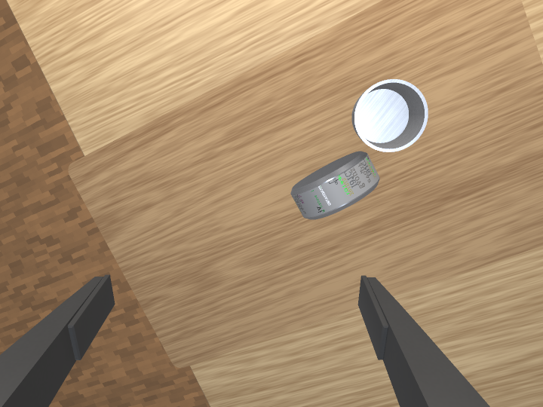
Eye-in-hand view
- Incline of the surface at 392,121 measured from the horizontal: 0 degrees
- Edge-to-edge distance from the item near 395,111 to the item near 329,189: 0.7 centimeters
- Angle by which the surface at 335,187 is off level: 4 degrees
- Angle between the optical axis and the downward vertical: 15 degrees
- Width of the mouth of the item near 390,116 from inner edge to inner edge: 5.7 centimeters
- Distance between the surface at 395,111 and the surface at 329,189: 12.4 centimeters
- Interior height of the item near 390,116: 6.1 centimeters
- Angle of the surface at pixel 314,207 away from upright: 56 degrees
